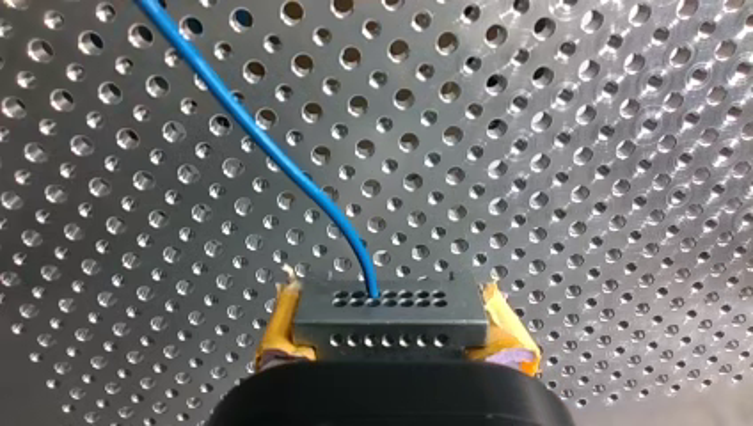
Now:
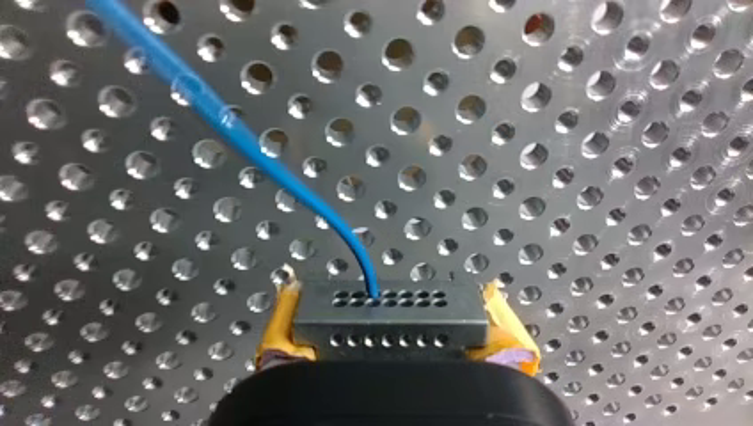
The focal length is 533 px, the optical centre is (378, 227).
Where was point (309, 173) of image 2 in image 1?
[309, 219]
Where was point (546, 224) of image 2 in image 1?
[470, 258]
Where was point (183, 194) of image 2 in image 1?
[226, 231]
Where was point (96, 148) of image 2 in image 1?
[174, 201]
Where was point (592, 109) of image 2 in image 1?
[494, 183]
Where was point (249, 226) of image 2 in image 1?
[268, 253]
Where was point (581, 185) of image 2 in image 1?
[492, 232]
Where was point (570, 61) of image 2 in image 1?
[477, 153]
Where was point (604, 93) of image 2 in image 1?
[502, 173]
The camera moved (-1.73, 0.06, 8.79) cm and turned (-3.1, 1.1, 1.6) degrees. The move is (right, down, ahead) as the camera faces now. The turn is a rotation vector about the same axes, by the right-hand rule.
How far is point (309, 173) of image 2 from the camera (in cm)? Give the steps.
Same point in image 1: (309, 219)
Lens distortion: small
Without the rotation = (309, 219) rotated by (3.1, -1.1, -1.6) degrees = (298, 192)
Parallax in y = 192 - 173 = 19 px
Pixels from centre = 192 - 227 = -35 px
Depth = (focal length × move down - pixels from centre × move ahead) / parallax = (533 × 0.06 - (-35) × 8.79) / 19 = (31.98 - (-307.65)) / 19 = 339.63 / 19 = 17.9 cm
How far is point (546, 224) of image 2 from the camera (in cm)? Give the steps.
Same point in image 1: (470, 258)
Lens distortion: small
Without the rotation = (470, 258) rotated by (3.1, -1.1, -1.6) degrees = (460, 227)
Parallax in x = 460 - 546 = -86 px
Pixels from centre = 460 - 378 = 82 px
Depth = (focal length × move right - pixels from centre × move ahead) / parallax = (533 × (-1.73) - 82 × 8.79) / (-86) = (-922.09 - 720.78) / (-86) = -1642.87 / (-86) = 19.1 cm
